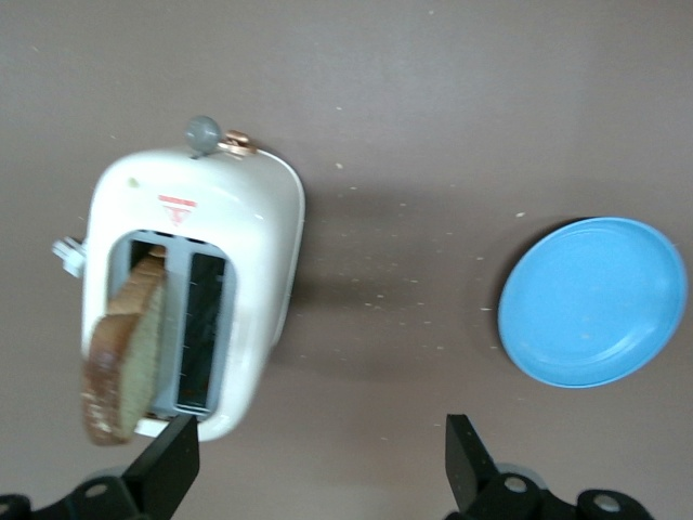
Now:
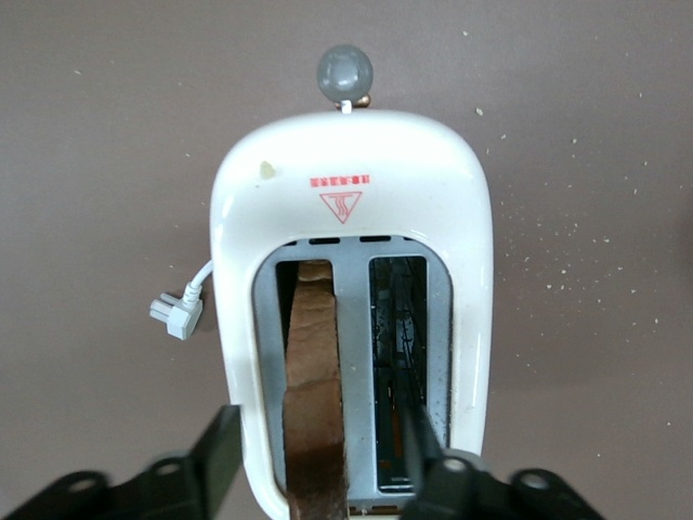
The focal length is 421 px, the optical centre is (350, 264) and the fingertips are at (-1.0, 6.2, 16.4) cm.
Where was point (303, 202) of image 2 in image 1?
[152, 207]
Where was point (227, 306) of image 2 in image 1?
[93, 259]
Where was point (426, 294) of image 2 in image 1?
[224, 283]
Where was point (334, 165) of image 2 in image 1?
[175, 190]
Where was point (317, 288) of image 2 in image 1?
[157, 262]
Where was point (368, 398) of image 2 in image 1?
[177, 341]
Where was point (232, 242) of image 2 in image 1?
[103, 221]
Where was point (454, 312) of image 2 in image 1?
[236, 298]
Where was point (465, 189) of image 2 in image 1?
[254, 225]
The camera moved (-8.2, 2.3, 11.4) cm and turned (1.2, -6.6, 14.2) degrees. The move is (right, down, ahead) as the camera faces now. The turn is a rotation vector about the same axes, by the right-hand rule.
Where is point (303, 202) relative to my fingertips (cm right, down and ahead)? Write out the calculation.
Same point in image 1: (152, 207)
Lens distortion: small
Corrected for the turn = (152, 207) rotated by (-1.2, 6.6, -14.2) degrees = (202, 260)
Shift in x = 202 − 303 = -101 px
Pixels from centre = 202 − 350 = -148 px
Depth = (focal length × move right − pixels from centre × move ahead) / shift = (421 × (-8.2) − (-148) × 11.4) / (-101) = (-3452.2 − (-1687.2)) / (-101) = -1765 / (-101) = 17.5 cm
Right of the camera = (x − centre x) × depth / focal length = (303 − 350) × 17.5 / 421 = -2.0 cm
Down from the camera = (y − centre y) × depth / focal length = (202 − 264) × 17.5 / 421 = -2.6 cm
Offset = (right, down, depth) − fingertips = (-2.0, -2.6, 17.5) − (-1.0, 6.2, 16.4) = (-1.0, -8.8, 1.1) cm
Between the fingers? no
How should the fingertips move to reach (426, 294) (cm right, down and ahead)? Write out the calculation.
Same point in image 1: (224, 283)
Lens distortion: small
Corrected for the turn = (224, 283) rotated by (-1.2, 6.6, -14.2) degrees = (284, 315)
Shift in x = 284 − 426 = -142 px
Pixels from centre = 284 − 350 = -66 px
Depth = (focal length × move right − pixels from centre × move ahead) / shift = (421 × (-8.2) − (-66) × 11.4) / (-142) = (-3452.2 − (-752.4)) / (-142) = -2699.8 / (-142) = 19.0 cm
Right of the camera = (x − centre x) × depth / focal length = (426 − 350) × 19.0 / 421 = 3.4 cm
Down from the camera = (y − centre y) × depth / focal length = (294 − 264) × 19.0 / 421 = 1.4 cm
Offset = (right, down, depth) − fingertips = (3.4, 1.4, 19.0) − (-1.0, 6.2, 16.4) = (4.4, -4.8, 2.6) cm
Between the fingers? no
